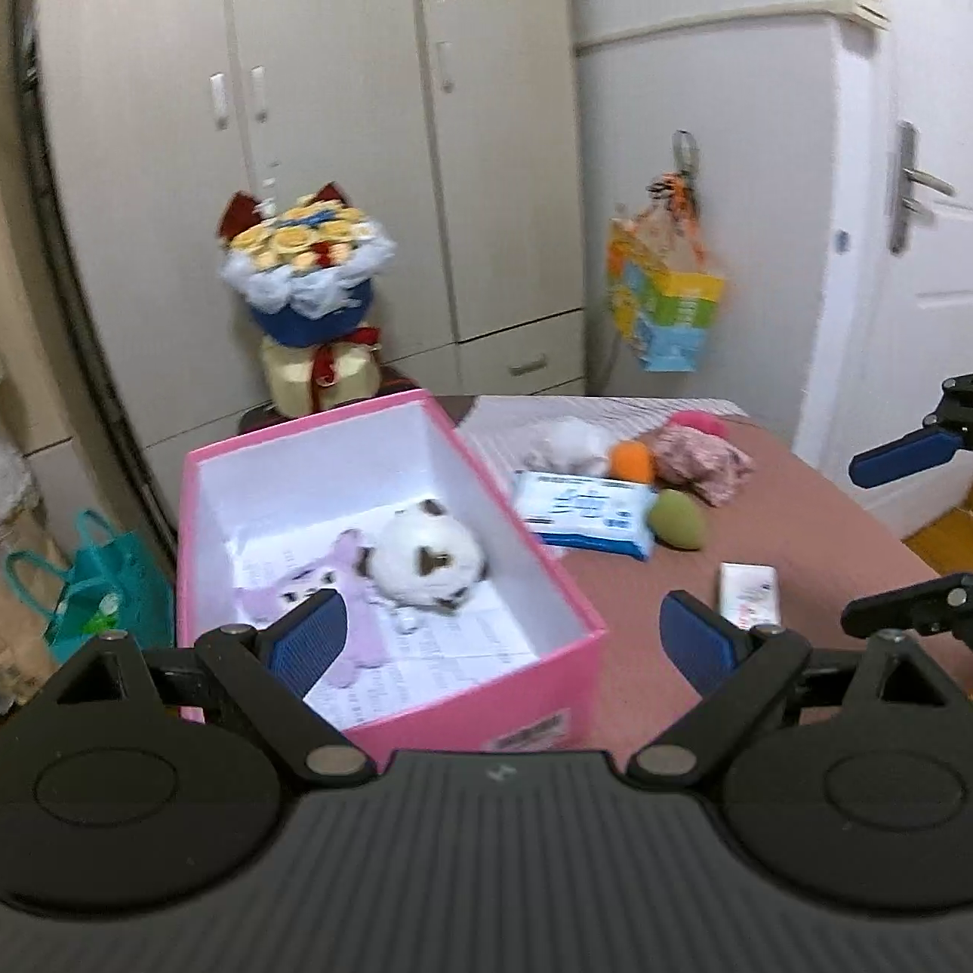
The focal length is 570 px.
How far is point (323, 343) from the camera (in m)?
0.841
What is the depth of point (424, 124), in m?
0.920
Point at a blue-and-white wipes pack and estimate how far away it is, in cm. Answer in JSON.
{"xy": [586, 514], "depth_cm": 45.5}
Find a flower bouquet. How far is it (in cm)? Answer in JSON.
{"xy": [307, 303], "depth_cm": 72.4}
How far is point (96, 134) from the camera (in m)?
0.635
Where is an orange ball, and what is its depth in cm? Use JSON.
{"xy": [632, 461], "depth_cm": 49.2}
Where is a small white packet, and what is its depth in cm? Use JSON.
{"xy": [749, 593], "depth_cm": 37.1}
